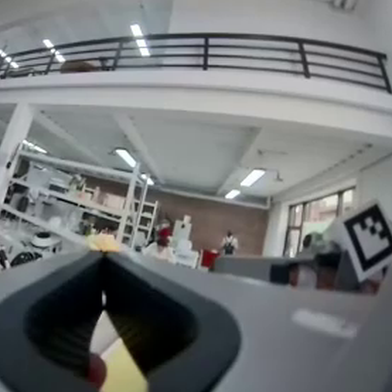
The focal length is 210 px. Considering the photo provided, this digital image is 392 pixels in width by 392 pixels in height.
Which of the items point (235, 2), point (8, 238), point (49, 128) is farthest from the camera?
point (49, 128)

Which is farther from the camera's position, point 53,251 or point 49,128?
point 49,128

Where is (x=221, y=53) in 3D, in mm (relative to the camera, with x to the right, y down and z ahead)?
(501, -1936, 2747)

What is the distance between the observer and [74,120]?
11.778ft

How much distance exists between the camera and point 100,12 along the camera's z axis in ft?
13.114

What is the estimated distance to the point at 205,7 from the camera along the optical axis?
3.042 metres

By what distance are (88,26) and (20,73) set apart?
283.5 cm

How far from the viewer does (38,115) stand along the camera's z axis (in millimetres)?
3100

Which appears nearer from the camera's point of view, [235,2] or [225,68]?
[225,68]

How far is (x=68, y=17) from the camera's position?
3855mm

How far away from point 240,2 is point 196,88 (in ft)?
7.855

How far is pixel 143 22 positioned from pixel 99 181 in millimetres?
4952

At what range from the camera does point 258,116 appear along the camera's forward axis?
233.9 cm

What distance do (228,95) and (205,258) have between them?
6.457 m

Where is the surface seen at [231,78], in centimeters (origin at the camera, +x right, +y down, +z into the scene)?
(47.3, -126.6, 230.0)

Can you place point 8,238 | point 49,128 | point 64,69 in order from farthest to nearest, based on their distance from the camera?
point 49,128 > point 64,69 > point 8,238

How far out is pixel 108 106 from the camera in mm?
2313

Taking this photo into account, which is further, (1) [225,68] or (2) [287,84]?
(1) [225,68]

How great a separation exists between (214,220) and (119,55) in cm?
636.7

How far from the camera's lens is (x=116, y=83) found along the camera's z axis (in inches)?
88.02

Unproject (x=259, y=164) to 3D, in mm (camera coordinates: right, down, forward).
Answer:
(1476, -673, 5235)

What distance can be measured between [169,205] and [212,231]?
176.6 centimetres

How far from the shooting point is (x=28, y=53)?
2.593m
